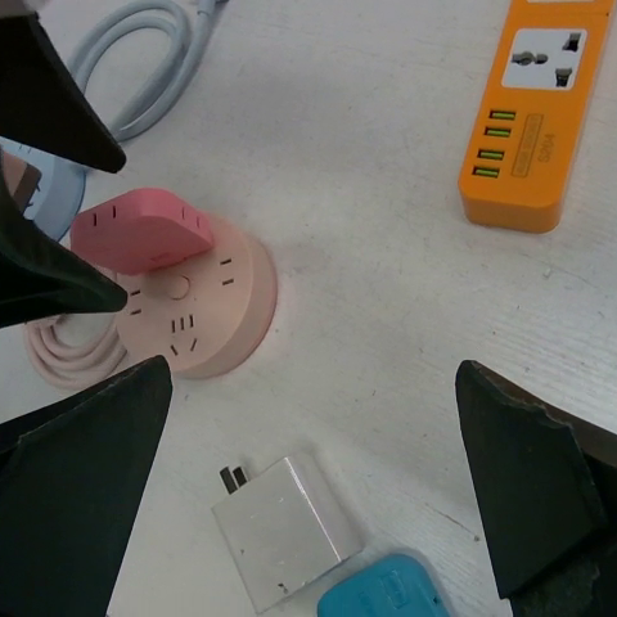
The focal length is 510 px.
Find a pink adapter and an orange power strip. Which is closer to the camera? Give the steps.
Pink adapter: at (197, 277), depth ≈ 29.5 cm
Orange power strip: at (514, 176), depth ≈ 23.8 cm
Depths: 23.8 < 29.5
Closer: orange power strip
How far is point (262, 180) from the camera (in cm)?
33.1
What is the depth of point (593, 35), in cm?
24.1
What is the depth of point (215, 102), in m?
0.364
